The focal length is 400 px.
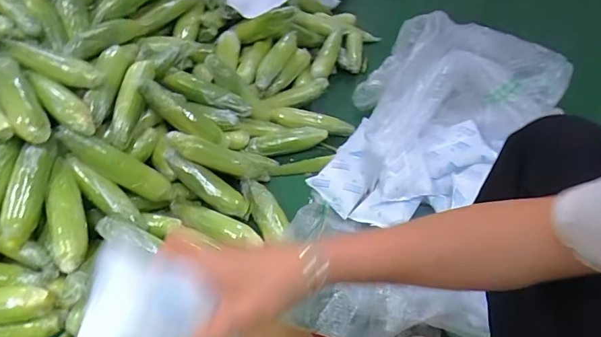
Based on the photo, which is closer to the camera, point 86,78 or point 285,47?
point 86,78

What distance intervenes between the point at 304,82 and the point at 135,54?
43.1cm

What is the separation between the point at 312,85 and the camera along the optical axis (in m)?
1.11

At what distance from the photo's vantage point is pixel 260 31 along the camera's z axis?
1.08 metres

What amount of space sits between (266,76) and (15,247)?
0.66 meters

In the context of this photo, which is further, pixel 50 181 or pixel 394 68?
pixel 394 68

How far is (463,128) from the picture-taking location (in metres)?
0.90

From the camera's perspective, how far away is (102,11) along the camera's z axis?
35.83 inches

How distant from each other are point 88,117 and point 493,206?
27.75 inches

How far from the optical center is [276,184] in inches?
38.01

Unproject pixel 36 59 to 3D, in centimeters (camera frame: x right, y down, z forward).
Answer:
(-50.3, -20.8, 78.2)

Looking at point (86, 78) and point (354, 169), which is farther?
point (354, 169)

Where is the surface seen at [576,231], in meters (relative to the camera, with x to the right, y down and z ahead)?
(0.211, 0.048, 0.304)

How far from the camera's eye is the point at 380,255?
1.117 feet

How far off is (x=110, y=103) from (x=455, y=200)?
0.72 meters

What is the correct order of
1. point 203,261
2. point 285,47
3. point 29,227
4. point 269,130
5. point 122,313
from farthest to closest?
point 285,47 > point 269,130 > point 29,227 > point 203,261 > point 122,313

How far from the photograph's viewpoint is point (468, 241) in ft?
1.12

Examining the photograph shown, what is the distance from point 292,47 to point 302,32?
77 mm

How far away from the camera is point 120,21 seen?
36.08 inches

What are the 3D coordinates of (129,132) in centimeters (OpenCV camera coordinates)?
(-33.9, -7.1, 81.1)

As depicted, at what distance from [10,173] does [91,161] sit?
126mm

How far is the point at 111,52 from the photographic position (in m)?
0.86

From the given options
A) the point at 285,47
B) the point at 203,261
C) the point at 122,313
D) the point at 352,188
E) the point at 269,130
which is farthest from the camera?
the point at 285,47
